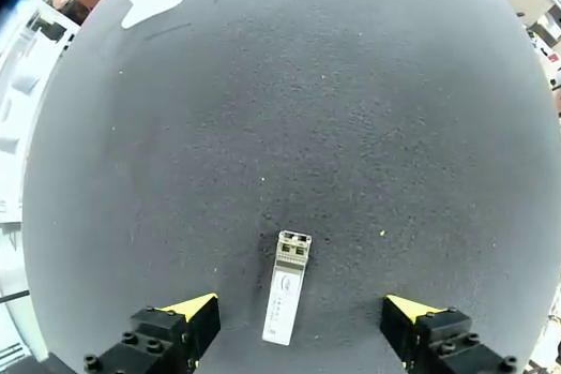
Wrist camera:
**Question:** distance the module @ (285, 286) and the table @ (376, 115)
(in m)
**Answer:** 0.093 m

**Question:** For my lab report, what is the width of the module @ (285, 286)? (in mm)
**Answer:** 14 mm

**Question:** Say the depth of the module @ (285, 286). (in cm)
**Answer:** 9.5 cm

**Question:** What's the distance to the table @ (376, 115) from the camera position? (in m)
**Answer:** 0.100 m

